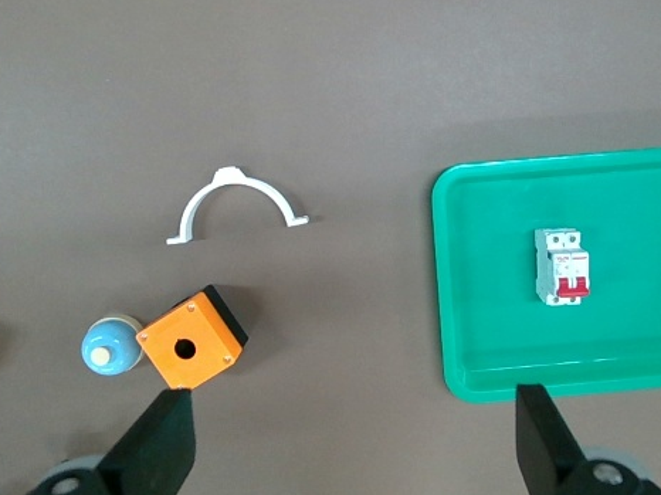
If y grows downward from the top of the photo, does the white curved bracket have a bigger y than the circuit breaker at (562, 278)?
No
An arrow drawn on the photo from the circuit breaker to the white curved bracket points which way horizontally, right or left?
Left
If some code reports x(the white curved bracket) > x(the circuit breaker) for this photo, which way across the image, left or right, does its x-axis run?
Left
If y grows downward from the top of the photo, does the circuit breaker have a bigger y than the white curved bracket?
Yes
